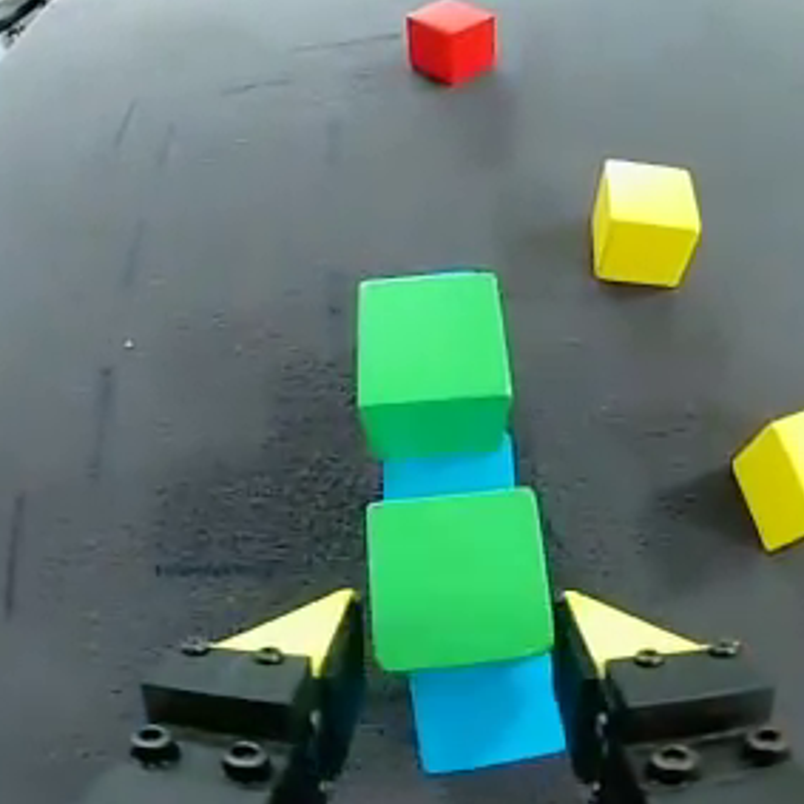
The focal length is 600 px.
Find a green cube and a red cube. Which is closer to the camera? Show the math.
Green cube: at (458, 575), depth ≈ 9.6 cm
Red cube: at (450, 32), depth ≈ 23.7 cm
Comparison: 9.6 < 23.7
Answer: green cube
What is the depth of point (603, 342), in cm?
19.1
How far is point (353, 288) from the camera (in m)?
0.202
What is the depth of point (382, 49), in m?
0.283
